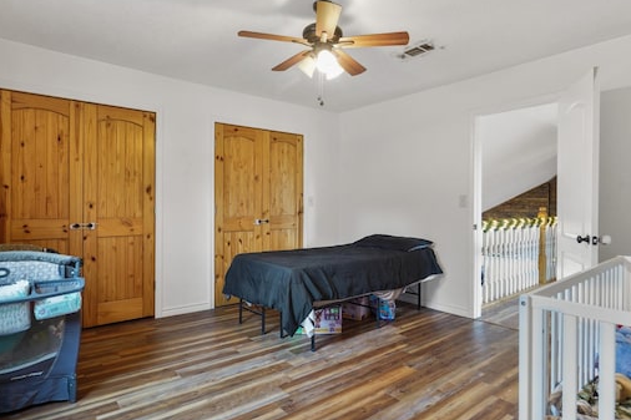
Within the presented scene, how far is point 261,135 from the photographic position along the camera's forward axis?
424 centimetres

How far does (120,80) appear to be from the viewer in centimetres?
329

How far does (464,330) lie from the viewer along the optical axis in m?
3.30

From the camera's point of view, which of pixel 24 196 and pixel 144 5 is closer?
pixel 144 5

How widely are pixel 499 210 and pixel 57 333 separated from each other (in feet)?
21.8

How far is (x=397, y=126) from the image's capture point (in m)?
4.29

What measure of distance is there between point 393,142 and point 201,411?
11.1 feet

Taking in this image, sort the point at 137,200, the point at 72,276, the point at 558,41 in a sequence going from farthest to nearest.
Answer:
the point at 137,200 > the point at 558,41 > the point at 72,276

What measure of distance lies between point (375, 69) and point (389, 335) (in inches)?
92.9

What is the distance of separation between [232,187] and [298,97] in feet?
4.29

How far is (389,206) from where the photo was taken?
14.4 feet

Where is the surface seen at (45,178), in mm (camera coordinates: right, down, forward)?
(-2214, -259, 2965)

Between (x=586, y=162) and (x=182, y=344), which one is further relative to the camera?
(x=182, y=344)

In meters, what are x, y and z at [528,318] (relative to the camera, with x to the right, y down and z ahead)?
(0.70, 0.36, 1.23)

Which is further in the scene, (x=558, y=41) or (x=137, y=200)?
(x=137, y=200)

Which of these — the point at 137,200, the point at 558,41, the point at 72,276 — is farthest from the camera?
the point at 137,200

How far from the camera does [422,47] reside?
112 inches

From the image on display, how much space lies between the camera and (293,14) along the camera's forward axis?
7.53ft

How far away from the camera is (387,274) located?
3263 millimetres

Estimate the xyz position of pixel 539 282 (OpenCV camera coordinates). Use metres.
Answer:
(3.06, 0.98, 5.05)

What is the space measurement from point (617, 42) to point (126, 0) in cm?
342

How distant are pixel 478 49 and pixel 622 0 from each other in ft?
2.90

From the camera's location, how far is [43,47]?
2.89 meters
